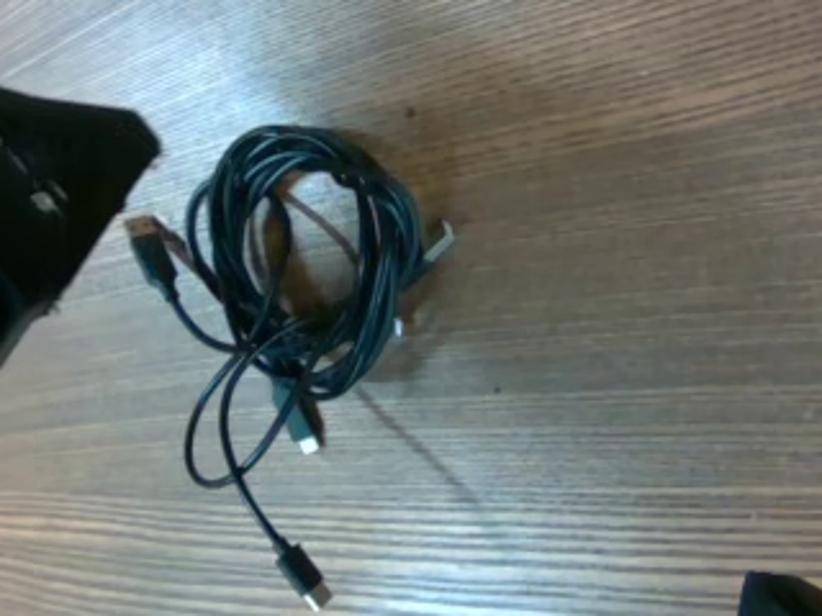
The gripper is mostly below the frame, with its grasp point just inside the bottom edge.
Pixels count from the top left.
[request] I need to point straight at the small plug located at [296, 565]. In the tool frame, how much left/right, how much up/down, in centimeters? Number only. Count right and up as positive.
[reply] (-2.6, -18.2)
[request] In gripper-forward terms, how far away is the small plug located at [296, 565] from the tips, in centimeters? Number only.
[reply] 21.3
